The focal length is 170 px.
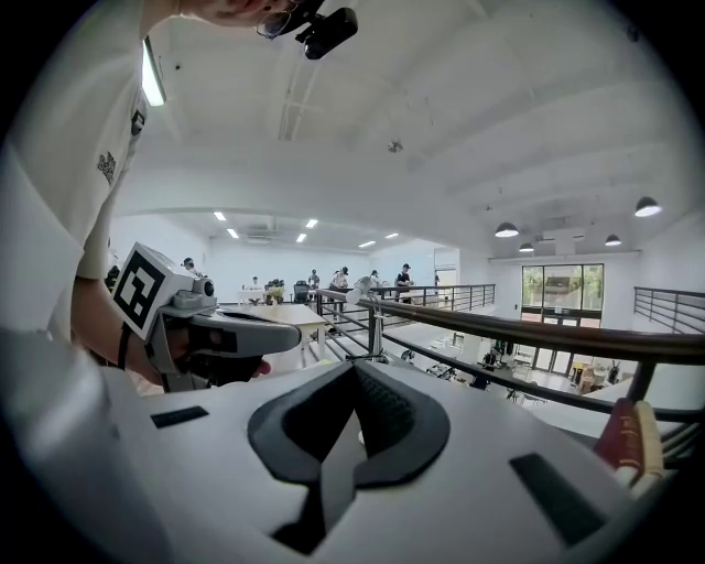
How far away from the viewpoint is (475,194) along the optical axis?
11.769ft

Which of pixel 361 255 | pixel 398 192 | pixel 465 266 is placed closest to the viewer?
pixel 398 192

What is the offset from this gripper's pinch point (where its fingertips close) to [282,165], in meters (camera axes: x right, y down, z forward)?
(-1.134, -1.847, 2.094)

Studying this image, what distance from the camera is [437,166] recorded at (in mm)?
2960

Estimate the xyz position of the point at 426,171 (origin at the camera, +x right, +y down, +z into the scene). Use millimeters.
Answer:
(1597, -2416, 3160)

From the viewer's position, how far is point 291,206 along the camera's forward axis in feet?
7.665

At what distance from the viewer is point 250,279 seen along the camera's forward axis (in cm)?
604.6

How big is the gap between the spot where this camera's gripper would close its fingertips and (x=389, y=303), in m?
0.972

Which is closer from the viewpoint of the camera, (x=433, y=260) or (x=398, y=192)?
(x=398, y=192)

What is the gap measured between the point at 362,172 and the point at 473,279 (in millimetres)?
5079

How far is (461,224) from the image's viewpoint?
4247 millimetres

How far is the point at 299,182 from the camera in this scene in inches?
92.51

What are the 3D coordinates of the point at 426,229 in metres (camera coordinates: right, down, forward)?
(1.689, -1.178, 3.657)

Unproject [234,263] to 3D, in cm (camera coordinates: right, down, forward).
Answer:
(-478.4, -62.7, 573.0)

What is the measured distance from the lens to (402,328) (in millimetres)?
3531

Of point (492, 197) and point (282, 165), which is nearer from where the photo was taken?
point (282, 165)

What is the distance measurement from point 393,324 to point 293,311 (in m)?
2.383

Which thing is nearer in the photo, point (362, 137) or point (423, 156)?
point (362, 137)

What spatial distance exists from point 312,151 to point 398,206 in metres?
1.944

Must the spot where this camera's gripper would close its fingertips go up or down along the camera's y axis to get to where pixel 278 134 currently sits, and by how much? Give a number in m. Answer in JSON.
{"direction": "up", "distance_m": 2.317}

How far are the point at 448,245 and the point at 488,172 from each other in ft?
6.839

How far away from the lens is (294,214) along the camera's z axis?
93.27 inches

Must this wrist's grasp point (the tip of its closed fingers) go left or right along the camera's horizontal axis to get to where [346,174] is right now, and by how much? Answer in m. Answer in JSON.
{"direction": "left", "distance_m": 0.147}

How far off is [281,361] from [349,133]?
150.70 inches

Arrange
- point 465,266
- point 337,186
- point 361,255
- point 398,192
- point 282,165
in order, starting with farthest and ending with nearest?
point 361,255
point 465,266
point 398,192
point 337,186
point 282,165

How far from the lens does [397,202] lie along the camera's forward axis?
126.07 inches

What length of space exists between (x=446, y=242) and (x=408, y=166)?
2174 mm
